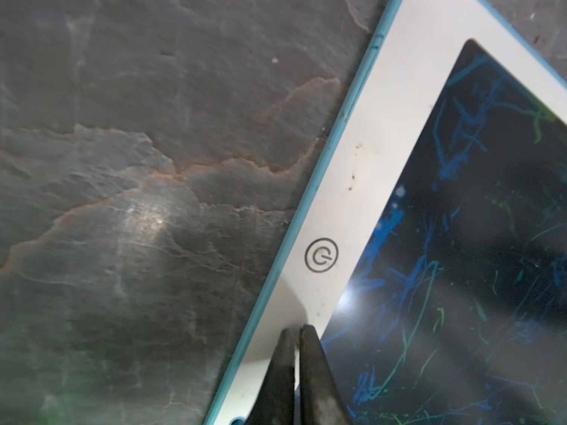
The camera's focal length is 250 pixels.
Looking through the camera, the white bezel seen at (366, 162) is about 9 cm away.
The estimated distance from the white bezel seen at (366, 162) to the spot at (279, 381) is 7 cm.
The z-distance from the camera to the spot at (29, 295) is 8 cm.
Taking depth into account, the spot at (158, 294) and the spot at (345, 154) are 8 cm apart.
